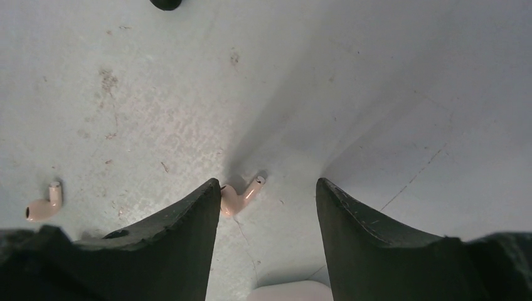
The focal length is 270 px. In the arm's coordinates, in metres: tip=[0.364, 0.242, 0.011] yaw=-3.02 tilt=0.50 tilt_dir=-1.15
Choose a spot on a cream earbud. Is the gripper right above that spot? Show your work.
Cream earbud: at (41, 208)
Where the gripper would land: (268, 178)
Error right in the image ≈ -0.151 m
Error up in the image ≈ -0.028 m
Image right, in the arm's axes = (cos(yaw), sin(yaw)) = (cos(-3.02), sin(-3.02)) = (-0.993, -0.121)
Image up, in the arm's axes = (-sin(yaw), cos(yaw)) = (0.121, -0.993)
Move = error right * image right + error up * image up = -0.151 * (-0.993, -0.121) + (-0.028) * (0.121, -0.993) = (0.147, 0.046) m
Goal = tip + move = (0.364, 0.242) + (0.147, 0.046) = (0.511, 0.288) m
Length of the move = sqrt(0.147^2 + 0.046^2) = 0.154 m
Lined up (within 0.02 m)? 0.154 >= 0.02, so no
